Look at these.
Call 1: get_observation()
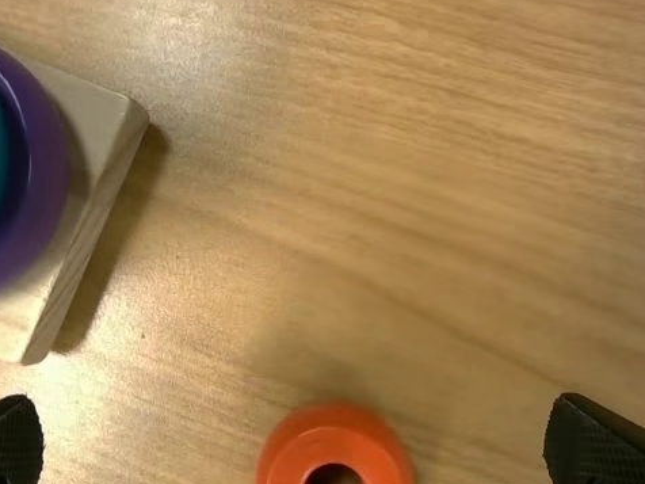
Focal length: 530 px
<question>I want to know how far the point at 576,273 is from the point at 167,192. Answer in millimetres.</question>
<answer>128</answer>
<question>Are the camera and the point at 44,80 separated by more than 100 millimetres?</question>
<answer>yes</answer>
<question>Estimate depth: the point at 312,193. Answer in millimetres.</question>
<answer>164</answer>
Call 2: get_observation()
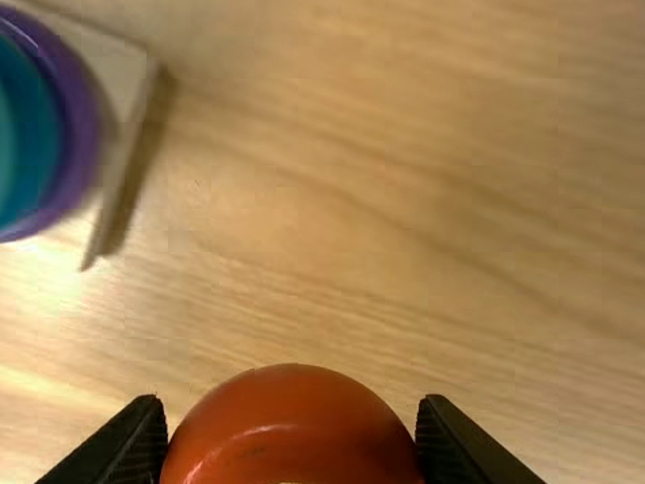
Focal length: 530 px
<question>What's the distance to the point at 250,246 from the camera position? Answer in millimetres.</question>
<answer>206</answer>
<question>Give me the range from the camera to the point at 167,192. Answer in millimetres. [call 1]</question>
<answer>165</answer>
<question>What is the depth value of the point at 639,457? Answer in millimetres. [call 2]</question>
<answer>231</answer>
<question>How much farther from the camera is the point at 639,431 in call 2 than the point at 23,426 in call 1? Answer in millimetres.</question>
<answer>140</answer>
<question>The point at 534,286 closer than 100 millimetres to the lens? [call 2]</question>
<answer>no</answer>
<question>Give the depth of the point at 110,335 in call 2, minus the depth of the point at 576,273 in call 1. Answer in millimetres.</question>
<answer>52</answer>
